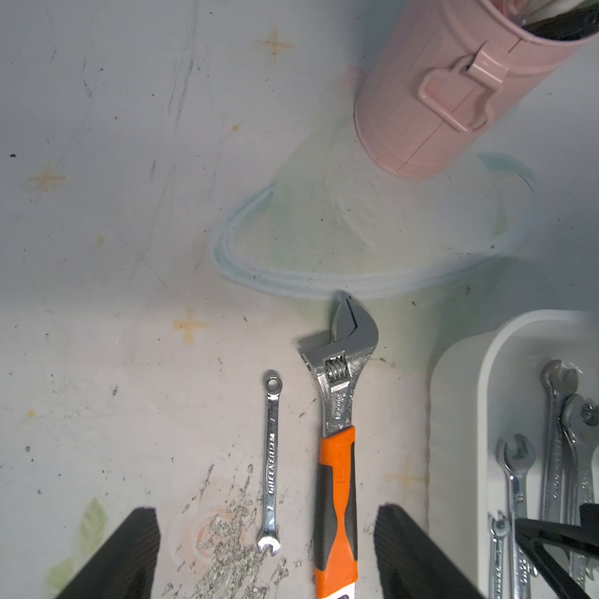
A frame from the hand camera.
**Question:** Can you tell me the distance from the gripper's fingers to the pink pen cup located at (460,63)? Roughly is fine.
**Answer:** Looks like 21 cm.

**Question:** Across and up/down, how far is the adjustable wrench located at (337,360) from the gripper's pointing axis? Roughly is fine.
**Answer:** It's 5 cm to the right and 4 cm down.

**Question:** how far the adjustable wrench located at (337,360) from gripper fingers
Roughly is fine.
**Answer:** Something like 15 cm.

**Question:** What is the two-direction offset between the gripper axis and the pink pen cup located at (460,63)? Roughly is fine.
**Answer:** Aligning the claw with the pink pen cup located at (460,63) in the gripper frame takes 10 cm to the right and 12 cm up.

